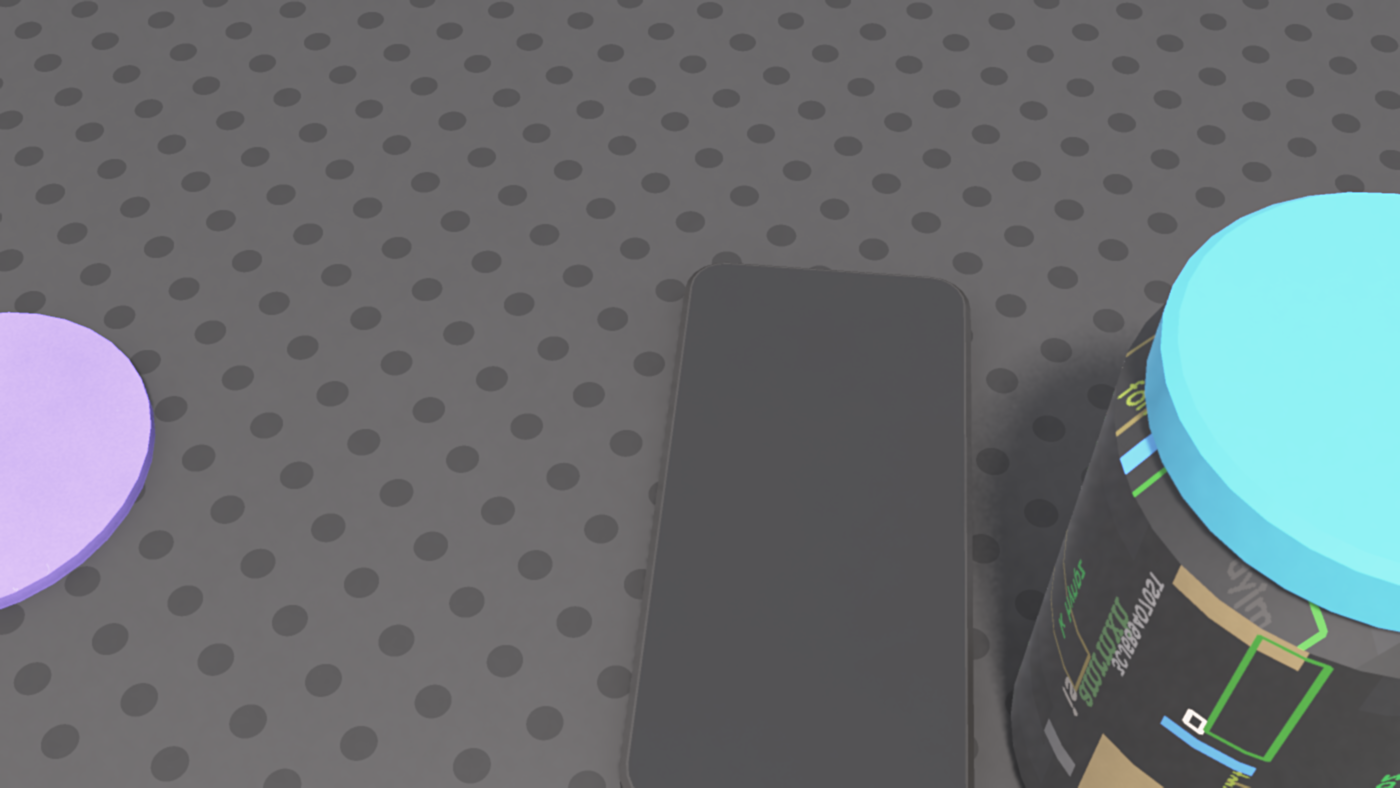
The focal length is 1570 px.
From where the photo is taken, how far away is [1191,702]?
9.87 inches

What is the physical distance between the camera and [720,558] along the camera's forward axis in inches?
14.00

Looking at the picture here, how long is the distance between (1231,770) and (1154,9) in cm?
29.5

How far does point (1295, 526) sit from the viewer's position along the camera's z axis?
0.703 feet

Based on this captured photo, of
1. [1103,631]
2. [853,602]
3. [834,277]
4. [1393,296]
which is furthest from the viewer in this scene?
[834,277]

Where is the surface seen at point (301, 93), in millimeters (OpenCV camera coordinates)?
(-118, -89, 462)

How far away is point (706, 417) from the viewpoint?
38.0cm

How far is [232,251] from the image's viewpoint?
424mm

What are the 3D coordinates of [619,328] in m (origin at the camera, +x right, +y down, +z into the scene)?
(-0.021, -0.017, 0.407)

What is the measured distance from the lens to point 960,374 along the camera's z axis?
0.387 metres

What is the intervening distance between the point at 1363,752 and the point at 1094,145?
243mm

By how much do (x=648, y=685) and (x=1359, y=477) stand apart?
0.165 meters

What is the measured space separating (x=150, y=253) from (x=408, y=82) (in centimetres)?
9.2

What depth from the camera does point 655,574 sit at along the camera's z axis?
1.159 ft

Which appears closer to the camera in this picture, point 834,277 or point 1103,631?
point 1103,631

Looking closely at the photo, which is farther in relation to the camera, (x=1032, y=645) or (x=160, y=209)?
(x=160, y=209)

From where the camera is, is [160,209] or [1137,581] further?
[160,209]

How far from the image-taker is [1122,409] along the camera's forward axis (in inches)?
9.80

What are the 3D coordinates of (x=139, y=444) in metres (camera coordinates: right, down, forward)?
(-0.136, 0.012, 0.381)

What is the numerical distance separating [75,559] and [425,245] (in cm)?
12.2

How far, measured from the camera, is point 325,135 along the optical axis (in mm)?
451

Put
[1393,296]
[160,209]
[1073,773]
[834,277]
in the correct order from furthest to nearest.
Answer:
1. [160,209]
2. [834,277]
3. [1073,773]
4. [1393,296]

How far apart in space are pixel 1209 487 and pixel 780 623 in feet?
0.454
